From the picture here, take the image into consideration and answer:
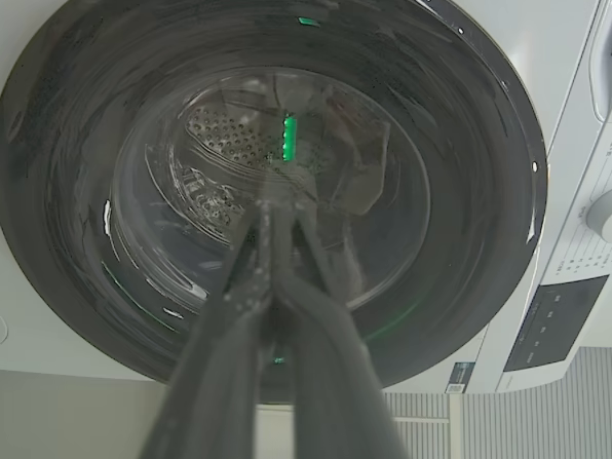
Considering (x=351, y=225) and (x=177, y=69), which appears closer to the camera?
(x=177, y=69)

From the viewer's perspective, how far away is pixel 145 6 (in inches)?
13.74

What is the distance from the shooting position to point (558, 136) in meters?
0.455

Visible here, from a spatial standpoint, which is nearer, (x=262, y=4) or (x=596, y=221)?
(x=262, y=4)

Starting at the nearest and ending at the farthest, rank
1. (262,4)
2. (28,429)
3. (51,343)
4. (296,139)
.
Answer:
(262,4), (296,139), (51,343), (28,429)

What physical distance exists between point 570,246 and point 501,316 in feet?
0.417

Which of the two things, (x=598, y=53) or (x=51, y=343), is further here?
(x=51, y=343)

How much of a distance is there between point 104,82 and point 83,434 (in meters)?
1.037

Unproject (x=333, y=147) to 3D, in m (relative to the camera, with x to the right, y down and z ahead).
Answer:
(0.025, -0.079, 0.479)

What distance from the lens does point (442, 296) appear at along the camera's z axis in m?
0.526

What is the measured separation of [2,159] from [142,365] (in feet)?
0.914

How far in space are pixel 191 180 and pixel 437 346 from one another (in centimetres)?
31.4

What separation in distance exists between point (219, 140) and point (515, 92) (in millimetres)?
266

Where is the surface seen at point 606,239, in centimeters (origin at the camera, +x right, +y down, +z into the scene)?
(30.8, 1.0, 52.7)

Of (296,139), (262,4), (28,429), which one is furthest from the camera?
(28,429)

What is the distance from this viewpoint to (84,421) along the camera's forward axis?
1169 millimetres

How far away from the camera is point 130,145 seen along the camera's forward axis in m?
0.453

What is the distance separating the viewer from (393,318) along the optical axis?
0.551m

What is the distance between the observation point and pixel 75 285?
51.9 cm

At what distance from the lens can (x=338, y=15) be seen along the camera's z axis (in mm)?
356

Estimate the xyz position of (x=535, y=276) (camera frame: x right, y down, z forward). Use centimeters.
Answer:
(25.8, 5.3, 58.4)

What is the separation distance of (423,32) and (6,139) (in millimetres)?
353

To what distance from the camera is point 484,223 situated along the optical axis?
1.554 ft
